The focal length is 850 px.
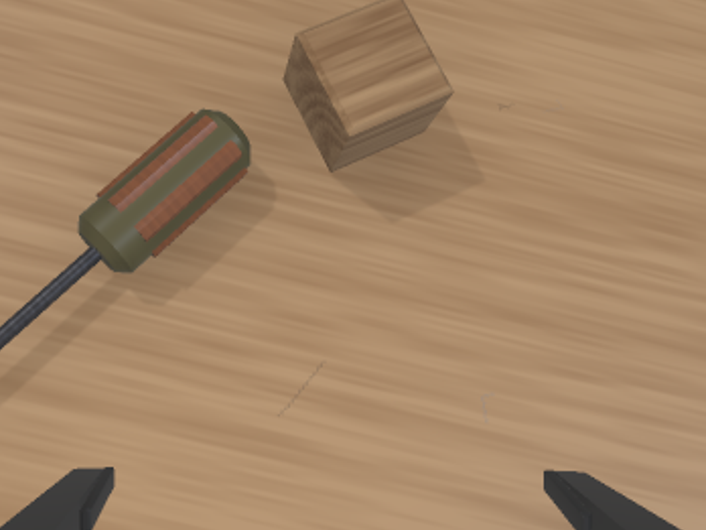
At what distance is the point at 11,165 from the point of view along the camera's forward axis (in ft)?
0.732

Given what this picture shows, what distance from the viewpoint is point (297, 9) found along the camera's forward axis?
0.250 metres

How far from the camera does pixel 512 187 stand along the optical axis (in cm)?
25.1

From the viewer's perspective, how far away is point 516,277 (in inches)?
9.64

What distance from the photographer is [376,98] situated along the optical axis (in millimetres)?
215

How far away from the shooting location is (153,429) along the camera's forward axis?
216 millimetres

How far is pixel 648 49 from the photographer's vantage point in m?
0.270
